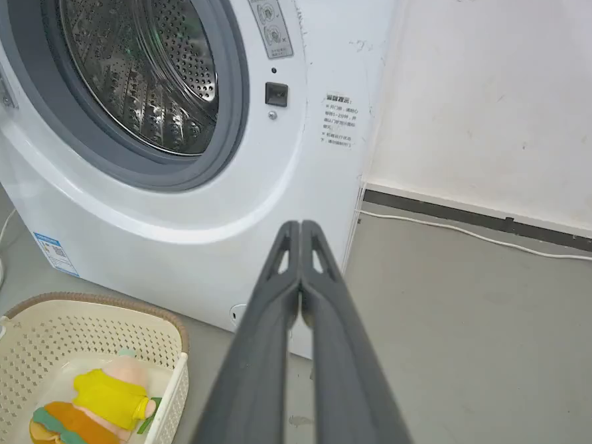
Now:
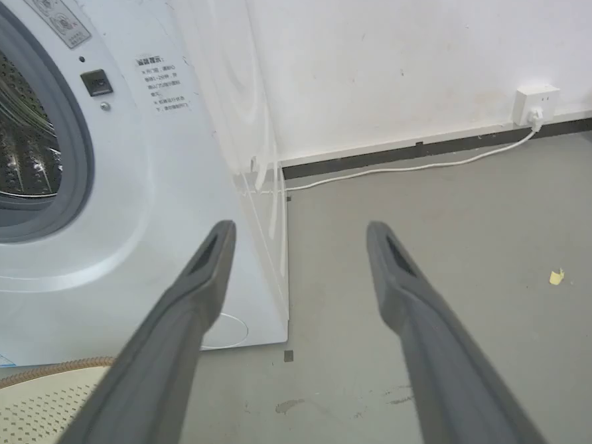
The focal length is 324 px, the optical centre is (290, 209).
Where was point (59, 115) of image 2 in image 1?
[229, 106]
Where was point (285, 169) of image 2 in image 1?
[367, 191]
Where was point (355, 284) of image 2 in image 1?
[398, 333]
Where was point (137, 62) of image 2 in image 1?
[327, 96]
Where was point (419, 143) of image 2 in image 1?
[509, 218]
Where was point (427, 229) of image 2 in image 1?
[487, 310]
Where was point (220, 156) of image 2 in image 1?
[353, 196]
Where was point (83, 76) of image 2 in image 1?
[267, 84]
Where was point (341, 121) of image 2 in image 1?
[441, 168]
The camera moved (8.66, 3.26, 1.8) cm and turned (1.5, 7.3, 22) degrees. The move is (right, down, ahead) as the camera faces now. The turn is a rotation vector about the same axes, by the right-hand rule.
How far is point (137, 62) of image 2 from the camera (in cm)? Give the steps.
Same point in image 1: (327, 96)
Lens distortion: small
Without the rotation = (327, 96) rotated by (-1.5, -7.3, -22) degrees = (243, 107)
Shift in x = 243 - 137 = 106 px
Pixels from centre = 243 - 290 = -47 px
Depth = (focal length * move right - pixels from centre * move ahead) / shift = (324 * 8.66 - (-47) * 1.8) / 106 = (2805.84 - (-84.6)) / 106 = 2890.44 / 106 = 27.3 cm
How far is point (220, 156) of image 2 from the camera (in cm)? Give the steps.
Same point in image 1: (353, 196)
Lens distortion: small
Without the rotation = (353, 196) rotated by (-1.5, -7.3, -22) degrees = (304, 190)
Shift in x = 304 - 220 = 84 px
Pixels from centre = 304 - 290 = 14 px
Depth = (focal length * move right - pixels from centre * move ahead) / shift = (324 * 8.66 - 14 * 1.8) / 84 = (2805.84 - 25.2) / 84 = 2780.64 / 84 = 33.1 cm
